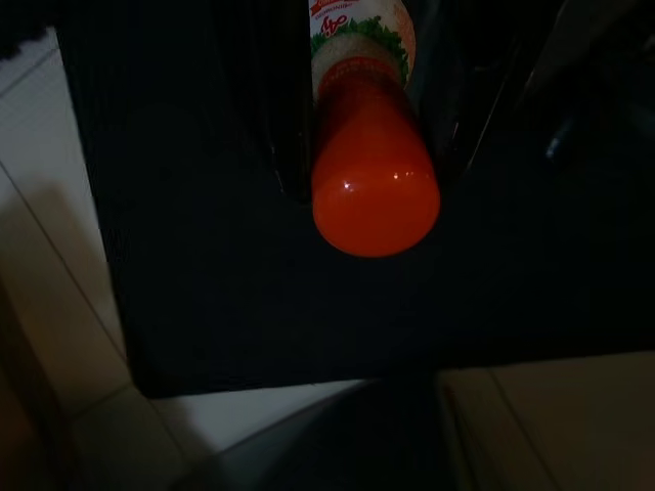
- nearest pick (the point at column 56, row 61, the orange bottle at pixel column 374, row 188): the orange bottle at pixel column 374, row 188
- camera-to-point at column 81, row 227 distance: 0.742 m
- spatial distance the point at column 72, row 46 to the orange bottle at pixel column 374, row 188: 0.819 m
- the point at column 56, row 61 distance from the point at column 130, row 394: 0.619 m
